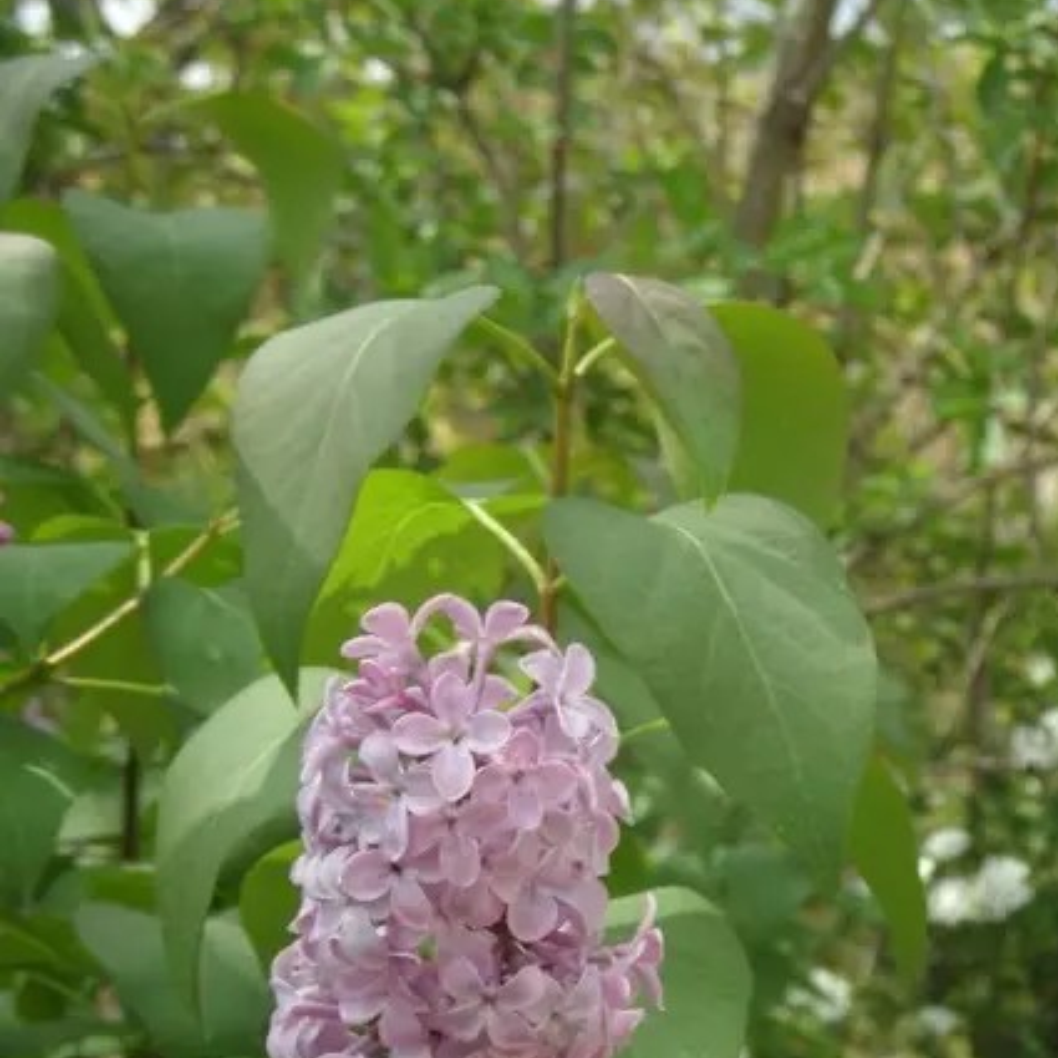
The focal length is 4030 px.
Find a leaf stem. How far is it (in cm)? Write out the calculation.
Pixel: (561, 446)
Edge pixels: (548, 633), (573, 294)
Size in the image = sqrt((573 - 548)^2 + (633 - 294)^2) = 340 px
True size: about 5.3 cm
Distance = focal length * true size / size in the image = 4030 * 5.3 / 340 = 62.8 cm
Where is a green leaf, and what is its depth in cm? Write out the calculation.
Pixel: (327, 439)
Edge pixels: (267, 648), (392, 299)
Size in the image = sqrt((392 - 267)^2 + (648 - 299)^2) = 371 px
True size: about 5.2 cm
Distance = focal length * true size / size in the image = 4030 * 5.2 / 371 = 56.5 cm
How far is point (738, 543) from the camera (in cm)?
58.6
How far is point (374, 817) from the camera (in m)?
0.54
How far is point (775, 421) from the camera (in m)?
0.67
